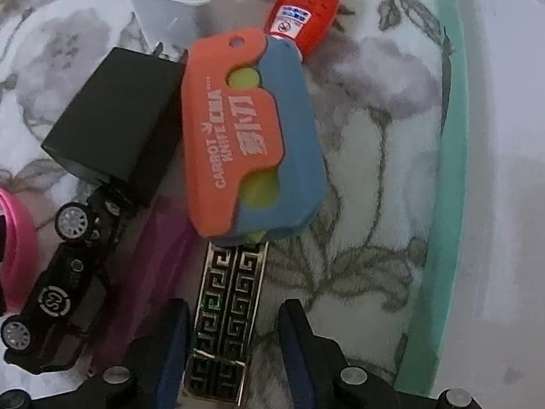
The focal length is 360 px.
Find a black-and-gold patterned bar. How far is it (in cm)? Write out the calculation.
Position in the image: (225, 317)
Endpoints: (194, 316), (254, 324)
Apparent span = √((254 - 194)² + (324 - 316)²) = 61 px
Actual span ≈ 2.0 cm
Depth = focal length × actual span / apparent span = 360 × 2.0 / 61 = 11.8 cm
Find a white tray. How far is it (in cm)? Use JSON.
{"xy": [455, 98], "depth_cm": 11.8}
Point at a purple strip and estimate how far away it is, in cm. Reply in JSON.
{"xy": [156, 271], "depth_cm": 12.7}
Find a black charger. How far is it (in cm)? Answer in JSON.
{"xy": [116, 121], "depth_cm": 11.5}
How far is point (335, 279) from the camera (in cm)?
12.6
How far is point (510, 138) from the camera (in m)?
0.131
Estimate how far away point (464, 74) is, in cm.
11.1
